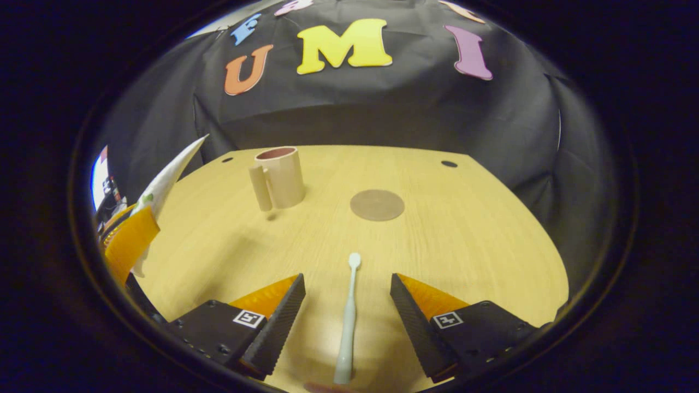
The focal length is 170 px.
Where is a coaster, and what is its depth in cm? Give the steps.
Position in the image: (377, 205)
Opposite edges: (350, 205), (404, 205)
Span in pixels = 404 - 350 = 54 px
Real span ≈ 9.6 cm
Distance = focal length * real span / span in pixels = 170 * 9.6 / 54 = 30.2 cm
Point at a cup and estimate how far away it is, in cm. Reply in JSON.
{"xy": [275, 172], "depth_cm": 26.0}
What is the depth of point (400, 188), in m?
0.357
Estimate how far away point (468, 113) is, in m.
0.447
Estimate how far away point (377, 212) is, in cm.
28.6
